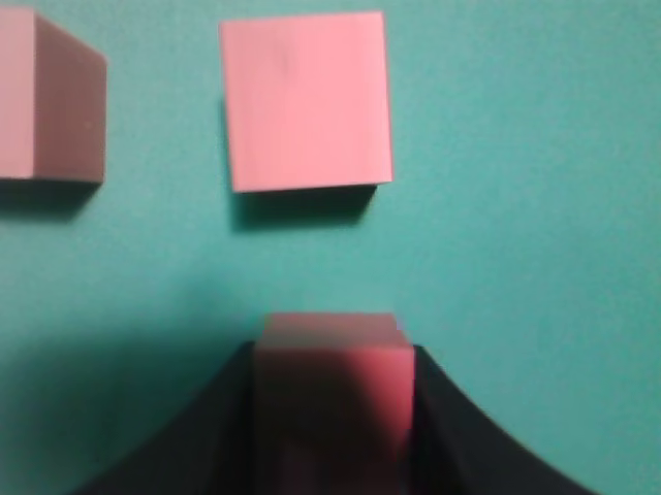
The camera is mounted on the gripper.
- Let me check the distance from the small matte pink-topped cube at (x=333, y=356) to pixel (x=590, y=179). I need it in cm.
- 7.3 cm
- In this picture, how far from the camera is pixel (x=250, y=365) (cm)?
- 10.2 cm
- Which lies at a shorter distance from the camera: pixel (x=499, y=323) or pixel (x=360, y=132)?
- pixel (x=360, y=132)
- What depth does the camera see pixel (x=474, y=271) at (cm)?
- 11.9 cm
